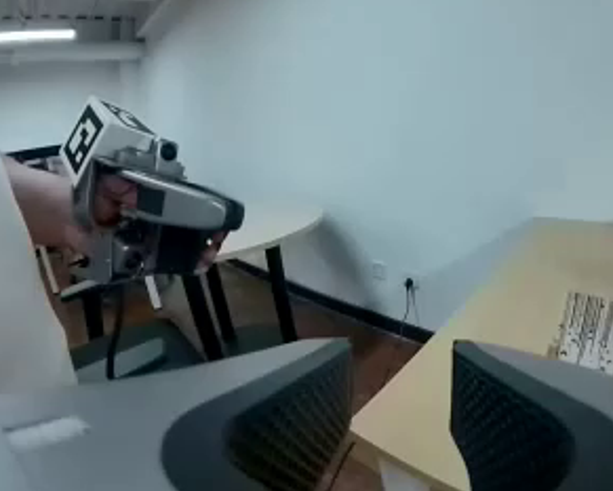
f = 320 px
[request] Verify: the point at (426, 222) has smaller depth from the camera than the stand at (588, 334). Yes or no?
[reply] No
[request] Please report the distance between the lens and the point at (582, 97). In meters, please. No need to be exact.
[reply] 0.7 metres
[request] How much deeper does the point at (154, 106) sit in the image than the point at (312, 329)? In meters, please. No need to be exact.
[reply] 2.0 metres
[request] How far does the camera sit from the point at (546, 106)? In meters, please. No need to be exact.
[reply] 0.8 metres
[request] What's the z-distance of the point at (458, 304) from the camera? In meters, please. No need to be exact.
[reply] 1.4 metres
